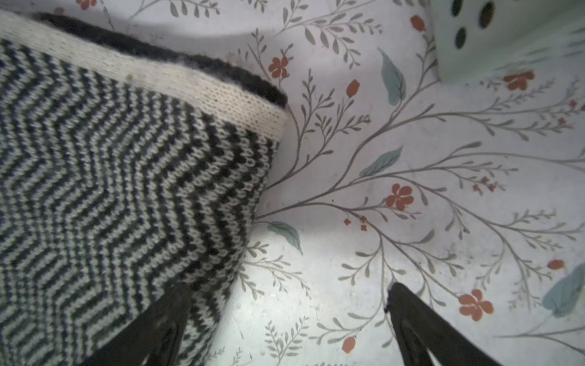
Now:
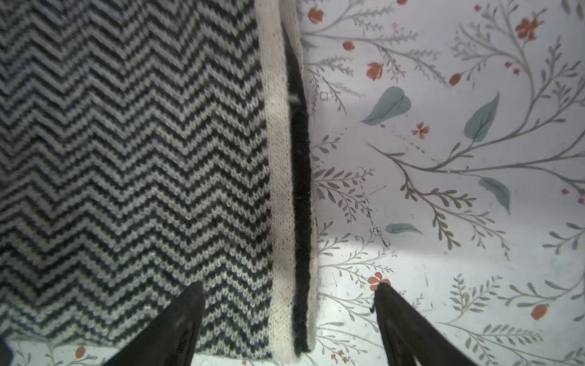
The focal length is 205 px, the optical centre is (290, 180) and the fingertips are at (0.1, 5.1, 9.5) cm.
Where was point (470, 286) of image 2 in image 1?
[282, 331]
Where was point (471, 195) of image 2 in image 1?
[263, 242]
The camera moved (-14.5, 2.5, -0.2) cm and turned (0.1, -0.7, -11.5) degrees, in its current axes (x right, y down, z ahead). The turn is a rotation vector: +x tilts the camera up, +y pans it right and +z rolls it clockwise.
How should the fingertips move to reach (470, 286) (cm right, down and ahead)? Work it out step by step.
Match in image 1: (282, 331)
Lens distortion: small
Without the rotation = (282, 331) rotated by (-0.1, 0.7, 11.5) degrees = (255, 327)
Parallax in x = 255 - 470 = -215 px
Pixels from centre = 255 - 290 = -35 px
Depth = (focal length * move right - pixels from centre * move ahead) / parallax = (205 * (-14.5) - (-35) * (-0.2)) / (-215) = (-2972.5 - 7) / (-215) = -2979.5 / (-215) = 13.9 cm
Right of the camera ~ 12.3 cm
Down from the camera ~ 6.7 cm
Offset = (right, down, depth) - fingertips = (12.3, 6.7, 13.9) - (0.1, 5.1, 9.5) = (12.2, 1.6, 4.4) cm
Would closing now pinch that exact spot? no
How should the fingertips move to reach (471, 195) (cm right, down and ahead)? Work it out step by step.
Match in image 1: (263, 242)
Lens distortion: small
Without the rotation = (263, 242) rotated by (-0.1, 0.7, 11.5) degrees = (254, 236)
Parallax in x = 254 - 471 = -217 px
Pixels from centre = 254 - 290 = -36 px
Depth = (focal length * move right - pixels from centre * move ahead) / parallax = (205 * (-14.5) - (-36) * (-0.2)) / (-217) = (-2972.5 - 7.2) / (-217) = -2979.7 / (-217) = 13.7 cm
Right of the camera = (x - centre x) * depth / focal length = (471 - 290) * 13.7 / 205 = 12.1 cm
Down from the camera = (y - centre y) * depth / focal length = (195 - 180) * 13.7 / 205 = 1.0 cm
Offset = (right, down, depth) - fingertips = (12.1, 1.0, 13.7) - (0.1, 5.1, 9.5) = (12.0, -4.1, 4.2) cm
Would closing now pinch that exact spot? no
